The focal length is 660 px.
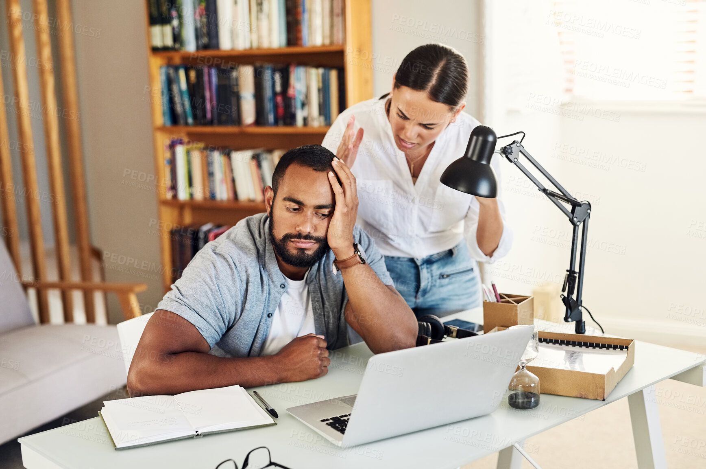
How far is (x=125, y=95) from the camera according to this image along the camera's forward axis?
3.64 meters

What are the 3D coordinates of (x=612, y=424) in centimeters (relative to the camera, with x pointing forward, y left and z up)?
(271, -107, -78)

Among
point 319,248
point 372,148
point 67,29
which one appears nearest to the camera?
point 319,248

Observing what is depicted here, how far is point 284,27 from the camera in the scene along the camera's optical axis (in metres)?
2.93

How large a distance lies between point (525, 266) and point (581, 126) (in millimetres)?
874

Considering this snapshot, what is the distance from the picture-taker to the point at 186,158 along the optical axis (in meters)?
3.26

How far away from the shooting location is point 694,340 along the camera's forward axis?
11.7ft

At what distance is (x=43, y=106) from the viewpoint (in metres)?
3.19

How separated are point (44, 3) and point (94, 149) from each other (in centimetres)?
89

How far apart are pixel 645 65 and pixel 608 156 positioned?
0.53m

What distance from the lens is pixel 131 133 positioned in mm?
3686

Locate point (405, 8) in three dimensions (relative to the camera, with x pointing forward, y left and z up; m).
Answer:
(2.95, -0.24, 1.01)

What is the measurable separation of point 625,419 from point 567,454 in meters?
0.42

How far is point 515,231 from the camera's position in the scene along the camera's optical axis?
3504mm

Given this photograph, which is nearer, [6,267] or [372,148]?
[372,148]

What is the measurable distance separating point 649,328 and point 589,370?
2.62 m

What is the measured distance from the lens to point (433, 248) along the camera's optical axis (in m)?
2.11

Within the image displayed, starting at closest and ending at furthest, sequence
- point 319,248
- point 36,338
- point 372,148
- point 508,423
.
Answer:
point 508,423 → point 319,248 → point 372,148 → point 36,338

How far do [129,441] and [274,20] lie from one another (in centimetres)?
221

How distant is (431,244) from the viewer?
2.10 m

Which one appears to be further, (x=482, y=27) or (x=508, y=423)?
(x=482, y=27)

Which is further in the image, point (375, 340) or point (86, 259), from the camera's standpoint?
point (86, 259)

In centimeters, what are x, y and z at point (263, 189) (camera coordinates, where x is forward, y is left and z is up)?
(316, 43, 22)
